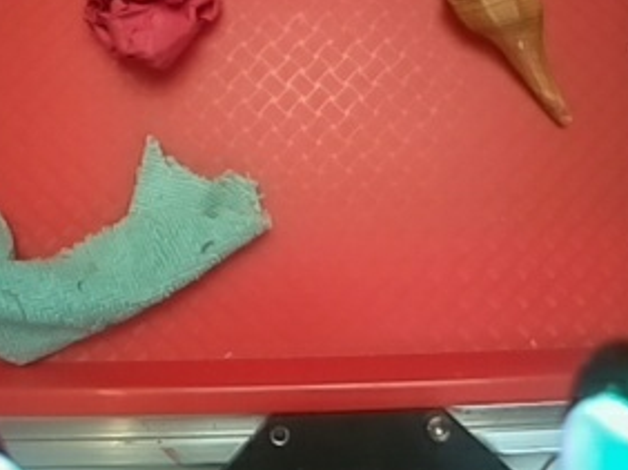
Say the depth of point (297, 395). 282 mm
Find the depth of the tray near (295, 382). 284 mm
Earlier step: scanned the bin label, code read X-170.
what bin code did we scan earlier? X-170
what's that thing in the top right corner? It's a tan, glossy, wood-like object that tapers to a narrow tip.
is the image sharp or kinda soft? It's a bit soft and low-res, and the gripper parts at the bottom corners are blurry.
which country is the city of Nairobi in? Nairobi is in Kenya.
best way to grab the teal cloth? Pinch a raised fold and lift
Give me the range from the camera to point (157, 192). 287 mm
